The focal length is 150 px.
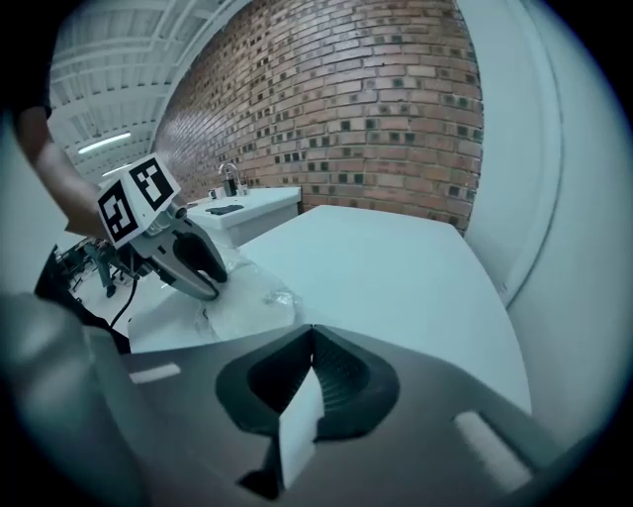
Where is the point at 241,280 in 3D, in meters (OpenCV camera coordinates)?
(-0.124, 0.049, 0.234)

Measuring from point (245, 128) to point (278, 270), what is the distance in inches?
42.50

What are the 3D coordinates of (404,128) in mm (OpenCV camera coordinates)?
(348, -486, 437)

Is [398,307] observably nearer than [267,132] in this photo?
Yes

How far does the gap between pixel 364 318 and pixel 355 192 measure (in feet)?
2.050

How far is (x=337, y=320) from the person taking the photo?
0.190 metres

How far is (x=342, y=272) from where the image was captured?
27.8 cm

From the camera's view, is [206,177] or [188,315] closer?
[188,315]

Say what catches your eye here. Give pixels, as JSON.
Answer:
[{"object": "thin white strip", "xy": [298, 421]}]

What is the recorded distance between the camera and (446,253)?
0.313m

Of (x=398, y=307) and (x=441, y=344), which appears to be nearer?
(x=441, y=344)

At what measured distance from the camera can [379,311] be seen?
0.648 feet

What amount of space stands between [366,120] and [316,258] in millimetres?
627

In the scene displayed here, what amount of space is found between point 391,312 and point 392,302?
20 millimetres

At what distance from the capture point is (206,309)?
184 millimetres

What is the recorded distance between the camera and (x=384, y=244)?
365 mm

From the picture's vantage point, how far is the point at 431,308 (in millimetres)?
188

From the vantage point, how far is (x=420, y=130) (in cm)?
40.9
